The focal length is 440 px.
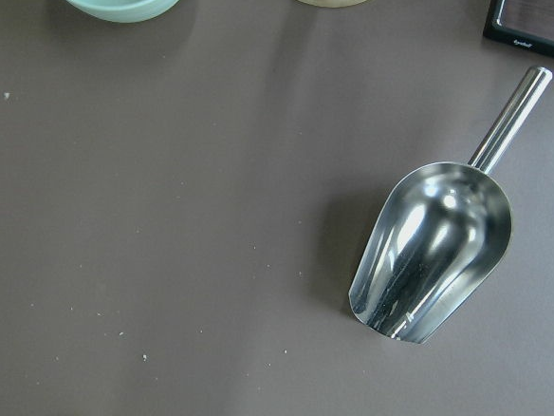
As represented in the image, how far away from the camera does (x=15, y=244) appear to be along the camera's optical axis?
0.370 meters

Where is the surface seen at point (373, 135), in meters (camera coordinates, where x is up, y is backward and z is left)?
(0.063, -0.380, -0.084)

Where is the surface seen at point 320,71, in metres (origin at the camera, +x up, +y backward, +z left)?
(0.121, -0.388, -0.038)

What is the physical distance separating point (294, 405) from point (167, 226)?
0.583 feet

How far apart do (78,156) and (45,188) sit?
3.8 cm

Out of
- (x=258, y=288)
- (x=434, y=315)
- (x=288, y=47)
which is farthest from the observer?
(x=288, y=47)

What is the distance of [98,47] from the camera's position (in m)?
0.392

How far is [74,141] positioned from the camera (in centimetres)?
38.1

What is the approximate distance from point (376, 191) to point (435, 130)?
77 millimetres

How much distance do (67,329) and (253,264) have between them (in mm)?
159

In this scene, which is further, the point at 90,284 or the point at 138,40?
the point at 138,40

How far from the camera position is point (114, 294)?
14.32 inches

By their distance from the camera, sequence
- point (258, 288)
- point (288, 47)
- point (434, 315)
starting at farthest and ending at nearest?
1. point (288, 47)
2. point (258, 288)
3. point (434, 315)

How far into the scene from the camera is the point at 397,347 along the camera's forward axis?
35.7 cm

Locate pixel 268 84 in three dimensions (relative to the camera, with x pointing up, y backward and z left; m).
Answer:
(0.110, -0.387, 0.007)

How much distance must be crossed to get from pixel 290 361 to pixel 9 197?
0.892 feet

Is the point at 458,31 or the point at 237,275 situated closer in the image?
the point at 237,275

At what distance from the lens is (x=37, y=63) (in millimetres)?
390

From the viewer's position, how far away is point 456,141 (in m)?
0.379

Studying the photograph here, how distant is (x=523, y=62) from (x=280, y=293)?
0.983 ft

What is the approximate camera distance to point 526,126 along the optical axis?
0.380m

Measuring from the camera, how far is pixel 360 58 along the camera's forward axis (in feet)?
1.278
